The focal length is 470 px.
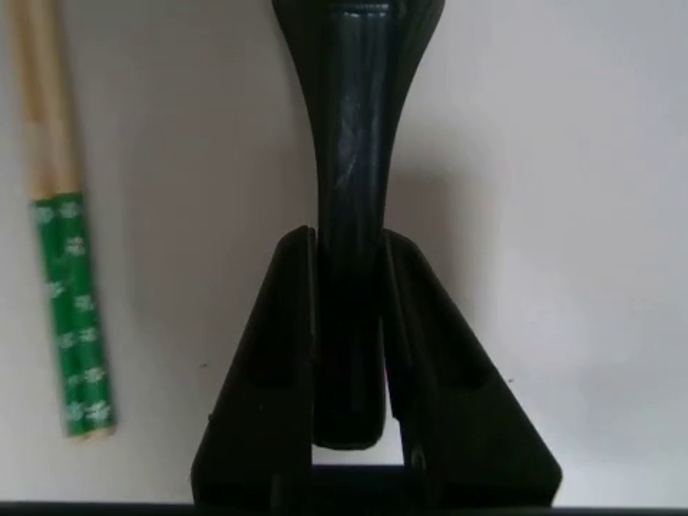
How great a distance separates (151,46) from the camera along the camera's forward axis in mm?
124

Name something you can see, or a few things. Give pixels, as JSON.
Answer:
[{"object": "black utensil", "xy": [349, 116]}]

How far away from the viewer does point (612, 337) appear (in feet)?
0.50

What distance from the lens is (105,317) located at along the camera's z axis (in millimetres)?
143

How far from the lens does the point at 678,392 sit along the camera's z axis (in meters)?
0.16
